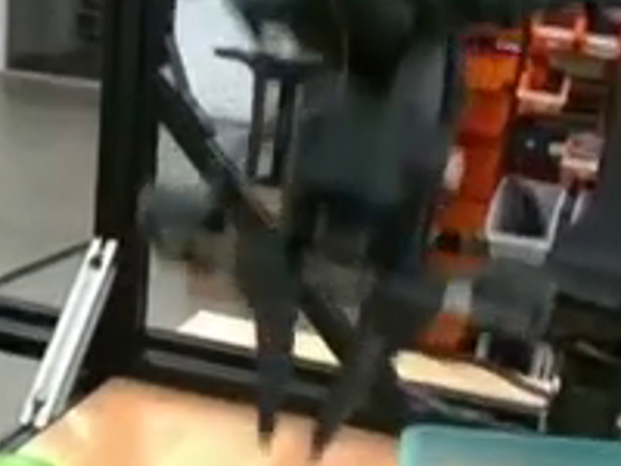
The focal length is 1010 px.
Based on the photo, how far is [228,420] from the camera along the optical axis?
2.376 ft

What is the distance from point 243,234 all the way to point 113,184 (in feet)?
1.11

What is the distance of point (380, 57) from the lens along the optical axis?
43.4 centimetres

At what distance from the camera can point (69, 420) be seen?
2.284 ft

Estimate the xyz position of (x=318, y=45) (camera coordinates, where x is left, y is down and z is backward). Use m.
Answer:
(-0.003, -0.077, -0.431)

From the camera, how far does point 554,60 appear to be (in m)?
2.28

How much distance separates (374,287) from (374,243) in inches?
0.75

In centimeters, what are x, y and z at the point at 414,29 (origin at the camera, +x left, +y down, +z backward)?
(-4.4, -8.5, -44.3)

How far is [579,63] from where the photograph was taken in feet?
7.37

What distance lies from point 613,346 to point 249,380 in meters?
0.27

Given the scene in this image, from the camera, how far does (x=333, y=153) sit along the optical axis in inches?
16.72

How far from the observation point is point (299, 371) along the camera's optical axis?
2.523 feet

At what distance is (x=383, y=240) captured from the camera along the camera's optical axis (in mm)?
431

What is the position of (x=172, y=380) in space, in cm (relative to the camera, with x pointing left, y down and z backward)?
(10.7, 11.5, -77.6)

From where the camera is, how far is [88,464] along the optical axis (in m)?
0.64
